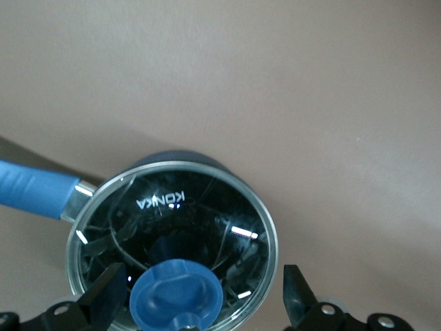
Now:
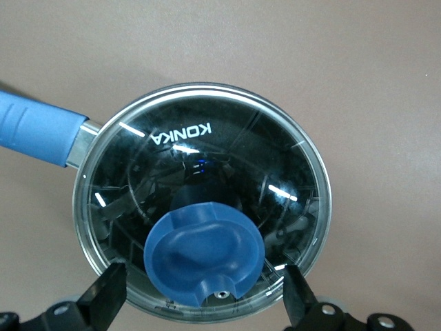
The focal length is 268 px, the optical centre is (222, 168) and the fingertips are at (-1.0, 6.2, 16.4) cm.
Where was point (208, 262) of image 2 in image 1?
[180, 302]
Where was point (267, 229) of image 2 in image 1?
[229, 264]
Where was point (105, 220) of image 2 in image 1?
[86, 256]
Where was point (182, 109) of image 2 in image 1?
[162, 180]
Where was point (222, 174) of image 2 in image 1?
[192, 226]
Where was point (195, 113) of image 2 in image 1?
[172, 183]
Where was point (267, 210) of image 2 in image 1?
[228, 248]
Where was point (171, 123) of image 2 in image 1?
[152, 191]
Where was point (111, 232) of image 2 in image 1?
[91, 267]
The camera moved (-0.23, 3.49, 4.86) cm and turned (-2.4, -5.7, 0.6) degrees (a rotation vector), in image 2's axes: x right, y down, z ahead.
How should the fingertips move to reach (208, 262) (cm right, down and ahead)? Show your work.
Match in image 1: (180, 302)
Lens distortion: small, but there's too little parallax to triangulate reliably
Estimated depth ≈ 13.9 cm
Right of the camera = (x - centre x) * depth / focal length = (208 - 222) * 13.9 / 268 = -0.7 cm
Down from the camera = (y - centre y) * depth / focal length = (262 - 168) * 13.9 / 268 = 4.9 cm
Offset = (right, down, depth) - fingertips = (-0.7, 4.9, 13.9) - (-1.0, 6.2, 16.4) = (0.3, -1.3, -2.5) cm
Between the fingers? maybe
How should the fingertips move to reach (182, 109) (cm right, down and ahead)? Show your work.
Match in image 1: (162, 180)
Lens distortion: small
Without the rotation = (162, 180) rotated by (2.4, 5.7, -0.6) degrees = (190, 169)
Parallax in y = 169 - 109 = 60 px
Pixels from centre = 169 - 168 = 1 px
Depth = (focal length * move down - pixels from centre * move ahead) / parallax = (268 * 3.49 - 1 * 4.86) / 60 = (935.32 - 4.86) / 60 = 930.46 / 60 = 15.5 cm
Right of the camera = (x - centre x) * depth / focal length = (182 - 222) * 15.5 / 268 = -2.3 cm
Down from the camera = (y - centre y) * depth / focal length = (109 - 168) * 15.5 / 268 = -3.4 cm
Offset = (right, down, depth) - fingertips = (-2.3, -3.4, 15.5) - (-1.0, 6.2, 16.4) = (-1.3, -9.6, -0.9) cm
Between the fingers? no
